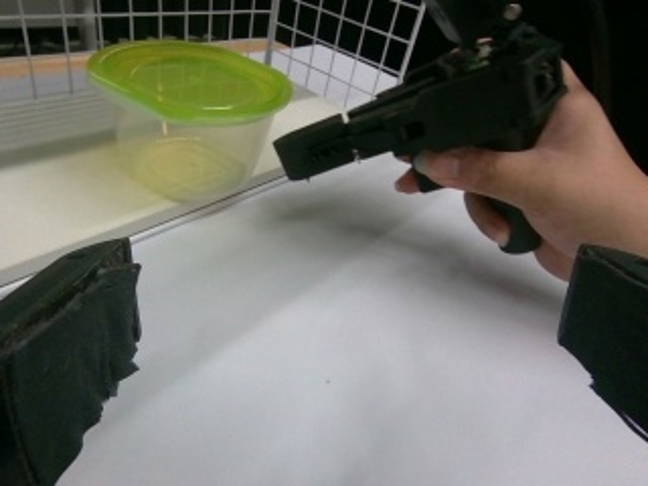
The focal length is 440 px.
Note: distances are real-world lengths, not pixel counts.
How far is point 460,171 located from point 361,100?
0.955ft

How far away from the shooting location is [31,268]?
0.642 ft

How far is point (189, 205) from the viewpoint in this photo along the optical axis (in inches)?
10.14

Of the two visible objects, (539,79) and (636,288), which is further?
(539,79)

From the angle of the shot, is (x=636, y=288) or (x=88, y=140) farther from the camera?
(x=88, y=140)

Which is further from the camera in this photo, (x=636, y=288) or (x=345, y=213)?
(x=345, y=213)

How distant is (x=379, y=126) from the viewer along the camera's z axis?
21.4 centimetres

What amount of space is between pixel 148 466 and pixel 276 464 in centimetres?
4.6

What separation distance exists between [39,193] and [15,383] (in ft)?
0.690

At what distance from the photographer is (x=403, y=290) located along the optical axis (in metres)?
0.259

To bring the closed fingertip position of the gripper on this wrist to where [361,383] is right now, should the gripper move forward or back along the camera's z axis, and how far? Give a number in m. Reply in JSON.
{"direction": "forward", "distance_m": 0.087}

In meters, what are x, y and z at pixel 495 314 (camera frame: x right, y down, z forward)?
(0.100, 0.042, 0.260)

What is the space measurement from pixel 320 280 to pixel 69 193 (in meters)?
0.146

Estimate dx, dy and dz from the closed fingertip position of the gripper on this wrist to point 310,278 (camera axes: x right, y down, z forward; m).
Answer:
(-0.013, 0.012, 0.134)

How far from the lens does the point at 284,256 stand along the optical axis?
0.257 meters

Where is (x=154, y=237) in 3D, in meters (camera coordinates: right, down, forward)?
(-0.095, -0.003, 0.244)

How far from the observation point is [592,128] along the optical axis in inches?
8.19

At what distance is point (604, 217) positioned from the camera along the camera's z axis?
208mm

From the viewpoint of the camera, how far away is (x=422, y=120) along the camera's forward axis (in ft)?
0.666

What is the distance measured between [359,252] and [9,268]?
0.185 m

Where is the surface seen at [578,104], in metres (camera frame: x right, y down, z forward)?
(0.120, -0.066, 0.211)

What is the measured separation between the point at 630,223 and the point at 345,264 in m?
0.143

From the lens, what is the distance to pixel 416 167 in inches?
8.81

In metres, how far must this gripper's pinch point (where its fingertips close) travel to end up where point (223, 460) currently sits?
0.096

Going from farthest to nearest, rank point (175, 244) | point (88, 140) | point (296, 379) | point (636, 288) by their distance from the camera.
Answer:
point (88, 140) > point (175, 244) > point (296, 379) > point (636, 288)

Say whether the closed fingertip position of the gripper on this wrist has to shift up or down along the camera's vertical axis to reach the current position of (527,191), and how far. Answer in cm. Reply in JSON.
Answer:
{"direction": "up", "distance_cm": 3.2}

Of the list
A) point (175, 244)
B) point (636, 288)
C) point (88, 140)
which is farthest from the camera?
point (88, 140)
